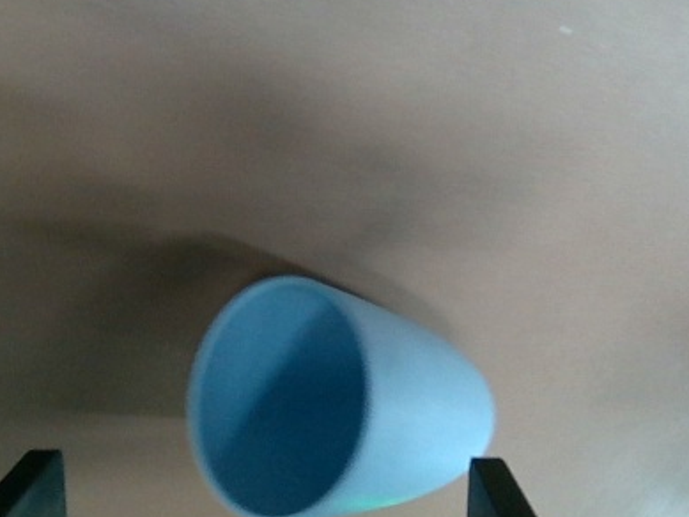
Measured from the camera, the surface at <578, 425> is 18 inches away.
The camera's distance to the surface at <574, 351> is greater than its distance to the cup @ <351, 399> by 4 inches.
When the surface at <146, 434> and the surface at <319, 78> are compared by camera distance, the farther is the surface at <146, 434>.
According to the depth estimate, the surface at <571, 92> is 11 inches from the camera.
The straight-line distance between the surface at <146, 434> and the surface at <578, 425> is 12 inches.
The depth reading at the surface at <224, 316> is 9 inches.
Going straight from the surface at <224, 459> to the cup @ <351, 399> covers 3 inches.
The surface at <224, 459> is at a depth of 9 inches.
